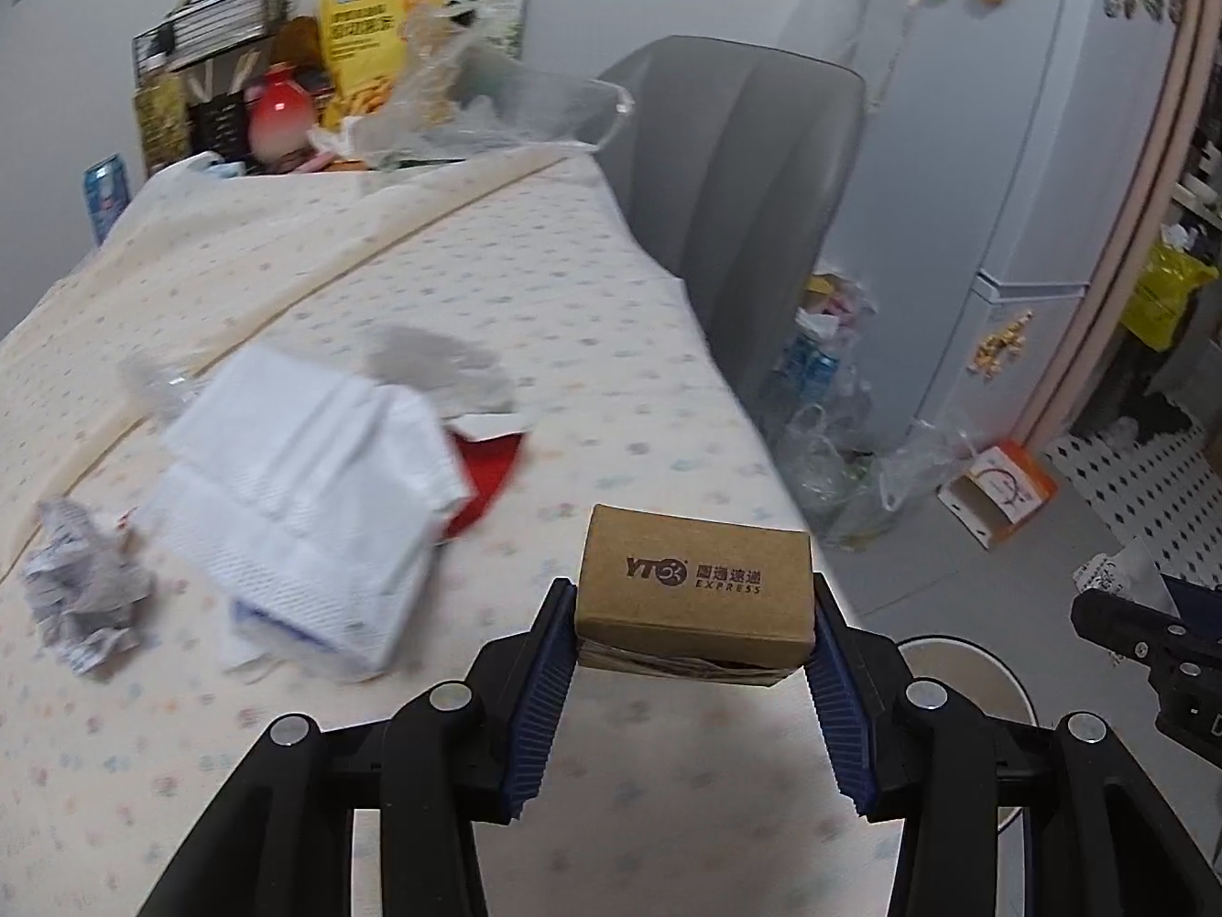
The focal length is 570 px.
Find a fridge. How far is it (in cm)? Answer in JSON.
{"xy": [1034, 137], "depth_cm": 71.2}
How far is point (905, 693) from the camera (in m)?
0.073
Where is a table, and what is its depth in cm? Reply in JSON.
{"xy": [411, 275], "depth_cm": 34.8}
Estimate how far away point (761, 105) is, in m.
0.661
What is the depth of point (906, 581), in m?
1.125
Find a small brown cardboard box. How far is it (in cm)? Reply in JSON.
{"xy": [697, 586], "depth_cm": 10.5}
